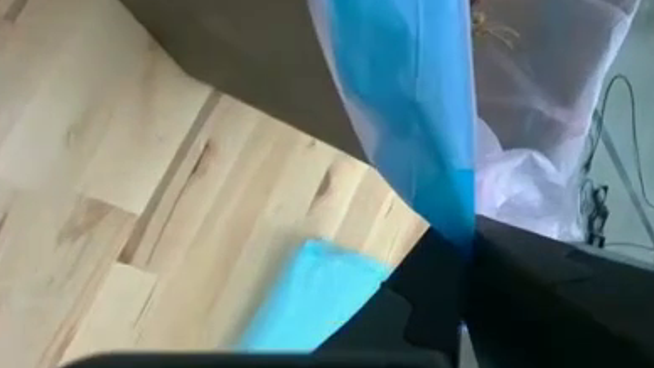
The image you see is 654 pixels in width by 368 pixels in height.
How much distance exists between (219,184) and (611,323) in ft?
1.250

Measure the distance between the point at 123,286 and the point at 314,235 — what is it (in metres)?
0.162

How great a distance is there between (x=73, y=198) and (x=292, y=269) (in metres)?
0.189

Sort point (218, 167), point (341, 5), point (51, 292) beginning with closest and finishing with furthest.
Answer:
point (341, 5) < point (51, 292) < point (218, 167)

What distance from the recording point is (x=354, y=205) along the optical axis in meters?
0.516

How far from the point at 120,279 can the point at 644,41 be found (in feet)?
11.786

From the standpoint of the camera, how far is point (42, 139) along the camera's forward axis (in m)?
0.331

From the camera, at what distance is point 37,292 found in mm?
350

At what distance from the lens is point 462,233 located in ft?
0.299

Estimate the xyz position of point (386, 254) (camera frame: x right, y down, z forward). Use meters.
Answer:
(0.063, 0.071, 0.565)

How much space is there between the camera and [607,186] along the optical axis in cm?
317.7

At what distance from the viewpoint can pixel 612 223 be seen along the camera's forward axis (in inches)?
133.16

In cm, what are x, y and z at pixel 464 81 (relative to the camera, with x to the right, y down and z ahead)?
(2.2, -1.7, 8.6)

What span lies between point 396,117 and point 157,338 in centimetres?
36.5

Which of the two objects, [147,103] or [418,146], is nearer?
[418,146]

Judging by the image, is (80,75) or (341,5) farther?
(80,75)

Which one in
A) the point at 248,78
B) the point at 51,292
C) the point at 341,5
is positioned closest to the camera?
the point at 341,5

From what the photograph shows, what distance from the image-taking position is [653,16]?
3.152 meters

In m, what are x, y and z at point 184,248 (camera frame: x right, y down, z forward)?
(-0.098, 0.045, 0.408)

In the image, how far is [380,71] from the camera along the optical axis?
0.288 feet

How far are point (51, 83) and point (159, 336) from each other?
0.188m

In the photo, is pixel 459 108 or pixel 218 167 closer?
pixel 459 108

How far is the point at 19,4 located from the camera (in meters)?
0.306
